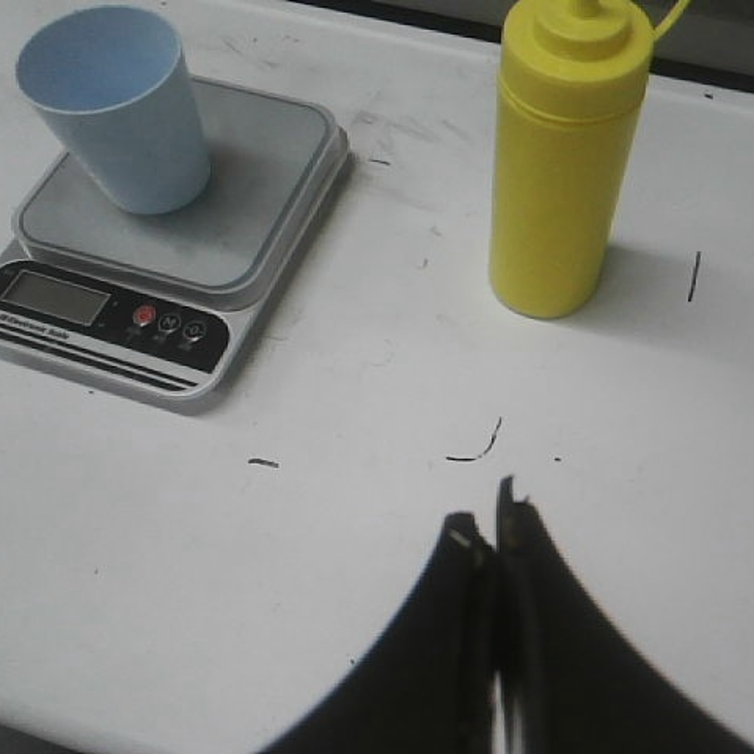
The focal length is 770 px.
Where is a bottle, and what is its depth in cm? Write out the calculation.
Position in the image: (561, 175)
Edge pixels: (497, 122), (627, 165)
Size in the image = √((627 − 497)² + (165 − 122)²) = 137 px
Actual size ≈ 6.2 cm
Depth = focal length × actual size ÷ size in the image = 770 × 6.2 ÷ 137 = 34.8 cm
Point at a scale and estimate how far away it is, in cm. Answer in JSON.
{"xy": [156, 267], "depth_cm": 40.8}
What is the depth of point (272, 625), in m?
0.353
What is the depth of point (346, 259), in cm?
45.8
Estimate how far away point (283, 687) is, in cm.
34.0
